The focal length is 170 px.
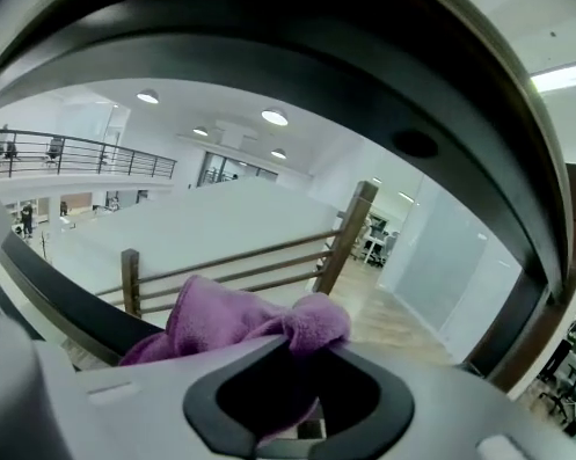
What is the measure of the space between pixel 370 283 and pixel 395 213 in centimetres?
485.9

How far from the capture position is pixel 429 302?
1.919 m

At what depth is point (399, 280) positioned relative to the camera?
2.675 meters

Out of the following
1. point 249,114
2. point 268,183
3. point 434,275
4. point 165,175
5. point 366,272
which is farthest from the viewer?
point 165,175

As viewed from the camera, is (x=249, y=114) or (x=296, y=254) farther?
(x=249, y=114)

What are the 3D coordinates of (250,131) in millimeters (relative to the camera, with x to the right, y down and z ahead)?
(-1243, -3252, 5414)

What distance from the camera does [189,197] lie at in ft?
4.903

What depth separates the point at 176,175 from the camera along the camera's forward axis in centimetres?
702.0

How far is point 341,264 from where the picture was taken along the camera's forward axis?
1.459 m

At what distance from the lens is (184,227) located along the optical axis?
1.521m

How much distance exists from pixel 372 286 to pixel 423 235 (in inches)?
50.47

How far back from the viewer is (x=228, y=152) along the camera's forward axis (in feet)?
22.112

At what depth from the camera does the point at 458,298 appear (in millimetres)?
1510

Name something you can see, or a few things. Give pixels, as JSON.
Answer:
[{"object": "handrail", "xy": [415, 99]}, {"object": "purple cloth", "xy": [232, 319]}]

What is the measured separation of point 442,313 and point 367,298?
107.7 centimetres

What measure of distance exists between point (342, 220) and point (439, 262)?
191.3 cm

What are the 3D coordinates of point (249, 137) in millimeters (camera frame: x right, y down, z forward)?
(-1323, -3170, 5649)
